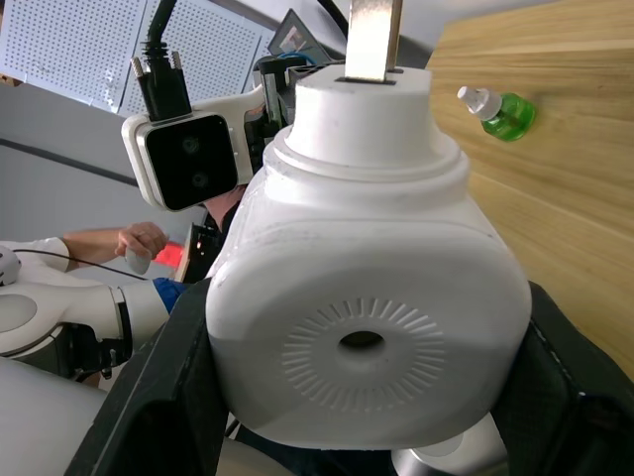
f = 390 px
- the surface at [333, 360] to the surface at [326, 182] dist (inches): 1.3
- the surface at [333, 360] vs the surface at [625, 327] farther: surface at [625, 327]
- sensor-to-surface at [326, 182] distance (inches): 2.5
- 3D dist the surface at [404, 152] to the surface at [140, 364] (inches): 2.2
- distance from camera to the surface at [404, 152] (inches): 2.5
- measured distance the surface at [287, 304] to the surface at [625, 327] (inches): 11.8
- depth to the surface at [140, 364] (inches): 2.5
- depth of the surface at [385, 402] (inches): 3.1
